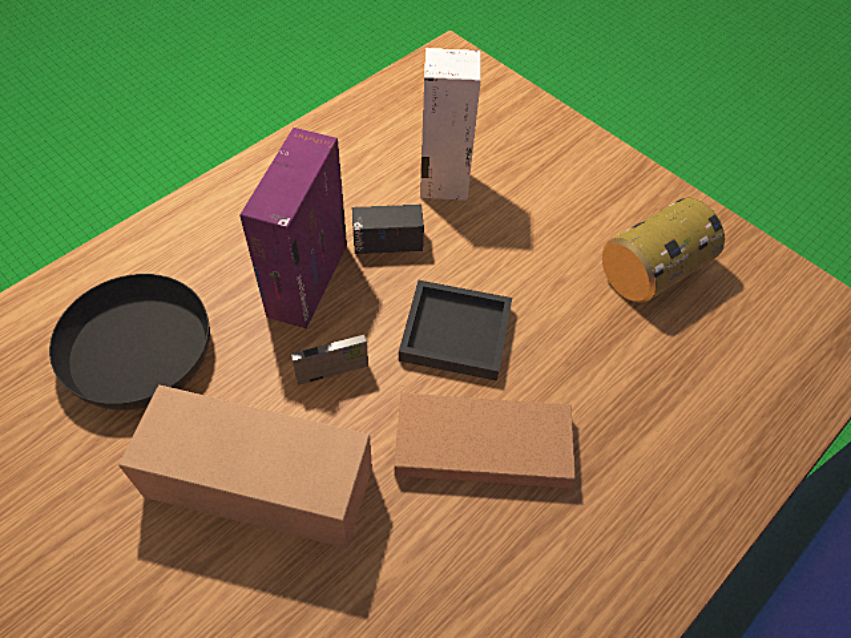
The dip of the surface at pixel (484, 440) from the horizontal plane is 0°.
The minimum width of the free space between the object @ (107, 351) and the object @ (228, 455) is 1.9 centimetres.
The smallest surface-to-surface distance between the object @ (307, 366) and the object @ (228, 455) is 6.4 centimetres.
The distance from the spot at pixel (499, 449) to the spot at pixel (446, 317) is 16.1 centimetres.
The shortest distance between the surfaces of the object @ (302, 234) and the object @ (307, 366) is 5.2 centimetres.
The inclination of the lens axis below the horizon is 56°.
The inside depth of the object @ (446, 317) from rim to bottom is 1.2 centimetres.
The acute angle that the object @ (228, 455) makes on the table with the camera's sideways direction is 13°.
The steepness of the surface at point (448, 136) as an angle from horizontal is 90°.
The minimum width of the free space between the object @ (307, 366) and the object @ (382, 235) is 13.4 centimetres.
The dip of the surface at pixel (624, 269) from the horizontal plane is 90°.
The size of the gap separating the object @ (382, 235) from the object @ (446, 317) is 5.3 centimetres.
